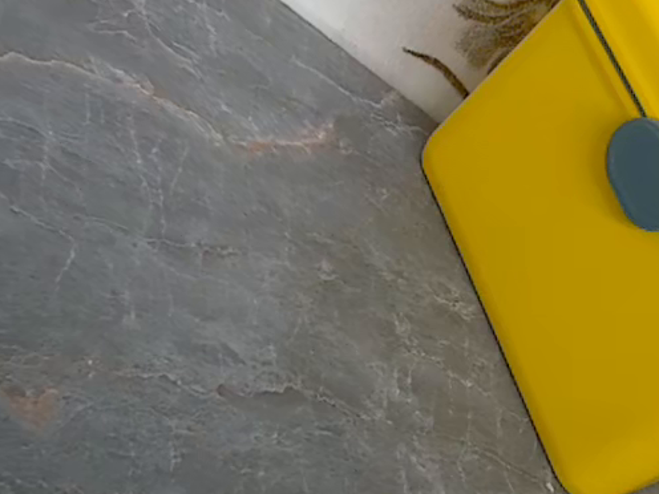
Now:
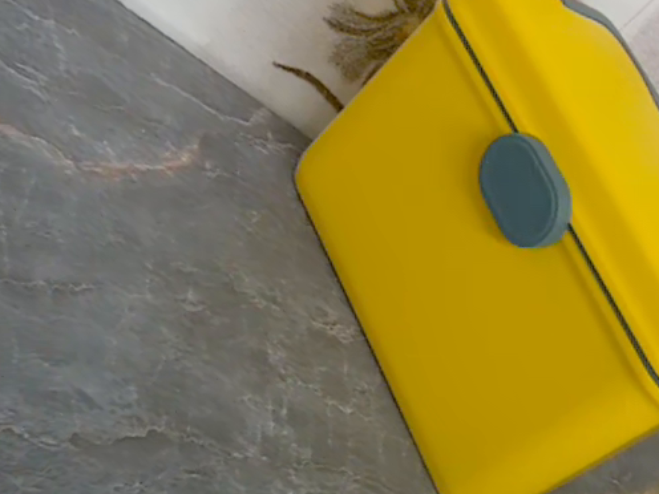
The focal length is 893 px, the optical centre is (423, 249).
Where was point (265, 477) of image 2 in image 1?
[390, 440]
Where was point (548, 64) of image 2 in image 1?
out of view
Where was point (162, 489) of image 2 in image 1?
[297, 442]
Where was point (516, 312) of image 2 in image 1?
[639, 295]
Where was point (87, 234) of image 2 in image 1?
[232, 202]
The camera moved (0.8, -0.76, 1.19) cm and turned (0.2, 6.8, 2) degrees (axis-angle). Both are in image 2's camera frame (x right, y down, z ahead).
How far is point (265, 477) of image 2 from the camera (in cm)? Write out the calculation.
In image 1: (390, 440)
Lens distortion: small, but non-square pixels can throw off triangulation
Depth by eye ≈ 34.8 cm
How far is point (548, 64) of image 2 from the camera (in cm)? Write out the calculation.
In image 1: out of view, so can't triangulate
Depth by eye ≈ 38.0 cm
